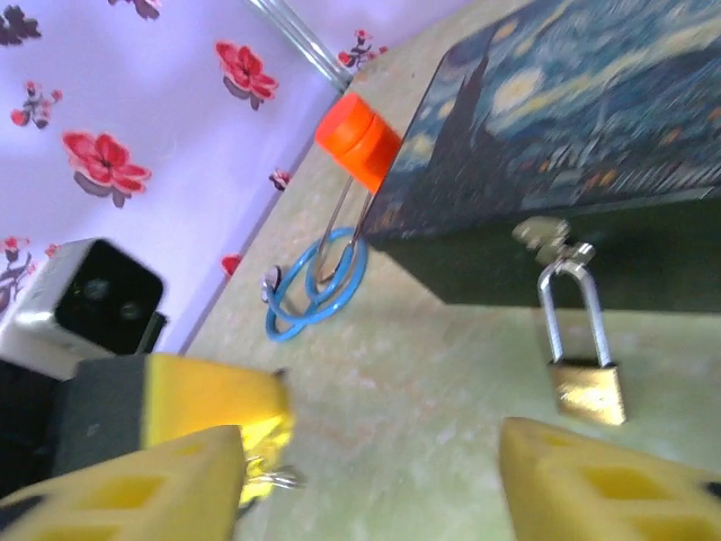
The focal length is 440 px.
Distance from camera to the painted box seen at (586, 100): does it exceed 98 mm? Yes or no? Yes.
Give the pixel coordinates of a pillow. There isn't a pillow in this view.
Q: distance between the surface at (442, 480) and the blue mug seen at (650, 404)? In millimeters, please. This image doesn't seem to have a blue mug in it.
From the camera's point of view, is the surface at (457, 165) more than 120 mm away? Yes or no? Yes.
